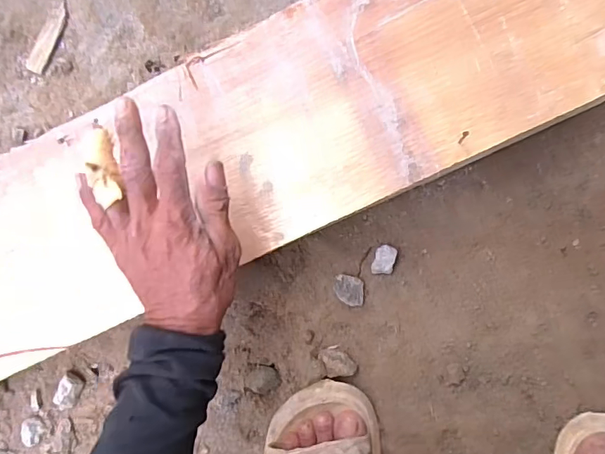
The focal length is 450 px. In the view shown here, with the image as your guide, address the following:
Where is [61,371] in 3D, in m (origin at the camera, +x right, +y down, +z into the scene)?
(-0.268, 0.161, 0.500)

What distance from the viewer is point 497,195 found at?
0.454 m

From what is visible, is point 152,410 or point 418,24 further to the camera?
point 418,24

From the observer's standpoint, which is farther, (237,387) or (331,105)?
(237,387)

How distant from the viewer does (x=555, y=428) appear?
438mm

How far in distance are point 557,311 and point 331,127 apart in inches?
11.28

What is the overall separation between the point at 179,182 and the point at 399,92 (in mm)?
211

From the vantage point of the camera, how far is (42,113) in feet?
1.708

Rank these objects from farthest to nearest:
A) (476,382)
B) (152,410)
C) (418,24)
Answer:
1. (476,382)
2. (418,24)
3. (152,410)

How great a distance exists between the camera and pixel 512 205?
45.3 cm

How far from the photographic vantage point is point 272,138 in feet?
1.371

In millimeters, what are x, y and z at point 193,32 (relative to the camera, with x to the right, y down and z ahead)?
(-119, -213, 495)

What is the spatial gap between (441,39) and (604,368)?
0.349 m

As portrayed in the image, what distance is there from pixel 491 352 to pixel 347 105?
0.279 m

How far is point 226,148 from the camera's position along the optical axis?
0.418 meters

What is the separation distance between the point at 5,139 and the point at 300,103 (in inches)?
14.26

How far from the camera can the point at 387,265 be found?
0.456m

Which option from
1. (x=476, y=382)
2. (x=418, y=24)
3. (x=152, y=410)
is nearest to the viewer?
(x=152, y=410)

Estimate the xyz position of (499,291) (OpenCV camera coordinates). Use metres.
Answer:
(0.198, 0.064, 0.455)

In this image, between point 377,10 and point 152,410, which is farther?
point 377,10

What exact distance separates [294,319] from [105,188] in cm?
23.3

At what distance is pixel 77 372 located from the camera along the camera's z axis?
0.492 meters

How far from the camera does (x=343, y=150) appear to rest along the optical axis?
407mm
